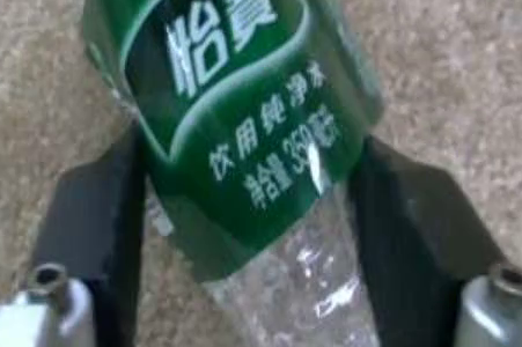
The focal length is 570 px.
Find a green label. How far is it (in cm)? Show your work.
Position in the image: (229, 103)
Endpoints: (132, 101), (333, 1)
Size in the image = sqrt((333 - 132)^2 + (101 - 1)^2) = 225 px
Real size ≈ 4.5 cm
Distance from the camera = focal length * real size / size in the image = 570 * 4.5 / 225 = 11.4 cm
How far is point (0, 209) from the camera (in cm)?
15.7
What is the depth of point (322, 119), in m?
0.11
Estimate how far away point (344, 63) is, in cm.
11.9
